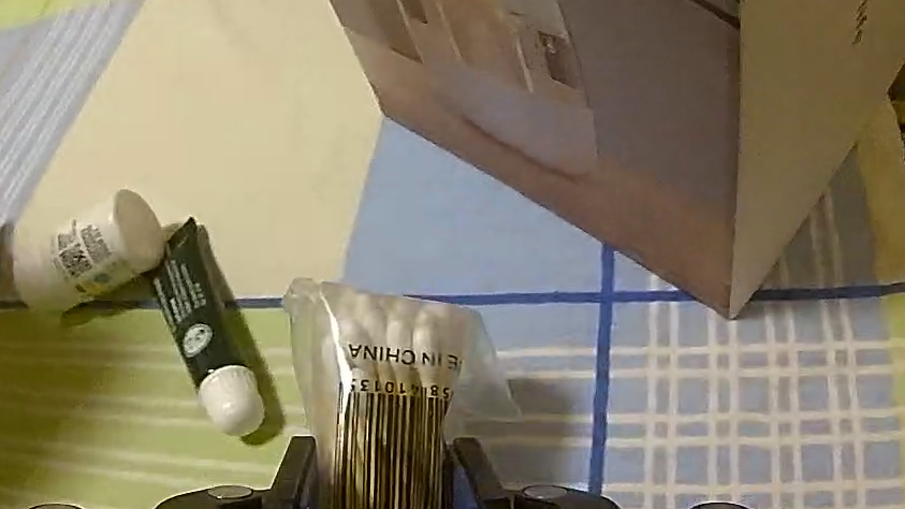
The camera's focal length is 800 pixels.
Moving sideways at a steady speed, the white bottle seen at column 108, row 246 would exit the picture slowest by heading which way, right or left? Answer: right
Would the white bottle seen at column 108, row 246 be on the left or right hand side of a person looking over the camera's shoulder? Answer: left
